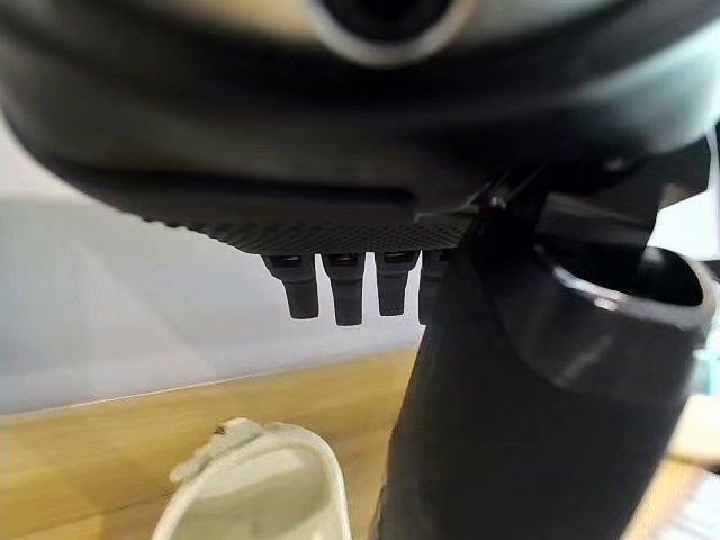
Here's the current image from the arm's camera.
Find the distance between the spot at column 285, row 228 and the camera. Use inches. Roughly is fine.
3
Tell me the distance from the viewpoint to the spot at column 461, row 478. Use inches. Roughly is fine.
3
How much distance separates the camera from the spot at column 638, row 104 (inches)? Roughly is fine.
2
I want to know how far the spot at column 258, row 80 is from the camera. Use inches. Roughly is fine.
2
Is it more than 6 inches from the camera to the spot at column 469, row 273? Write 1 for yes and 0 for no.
0
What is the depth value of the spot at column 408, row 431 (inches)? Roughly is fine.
3
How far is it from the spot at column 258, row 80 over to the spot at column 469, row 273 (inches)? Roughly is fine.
2
